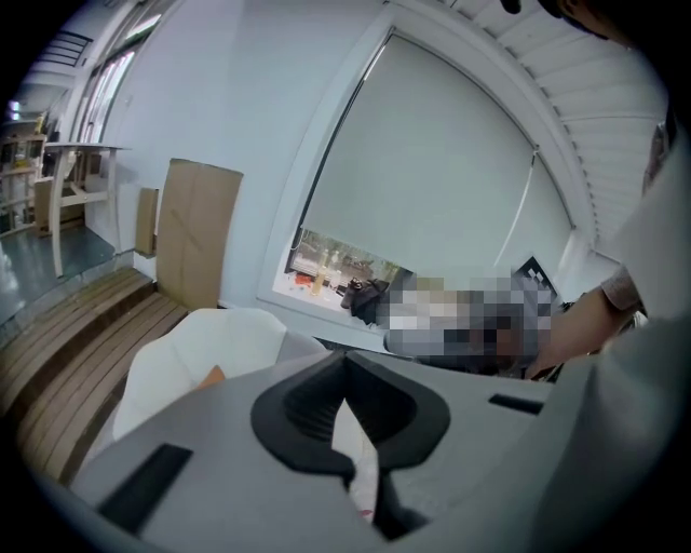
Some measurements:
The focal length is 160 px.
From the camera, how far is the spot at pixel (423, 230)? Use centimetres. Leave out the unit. 111.1
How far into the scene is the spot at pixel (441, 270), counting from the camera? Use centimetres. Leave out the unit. 122.9
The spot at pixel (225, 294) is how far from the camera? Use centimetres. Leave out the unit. 97.4
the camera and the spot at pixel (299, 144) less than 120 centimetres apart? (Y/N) Y
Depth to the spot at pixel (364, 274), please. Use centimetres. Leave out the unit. 133.5
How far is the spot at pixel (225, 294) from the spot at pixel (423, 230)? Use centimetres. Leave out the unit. 149.2
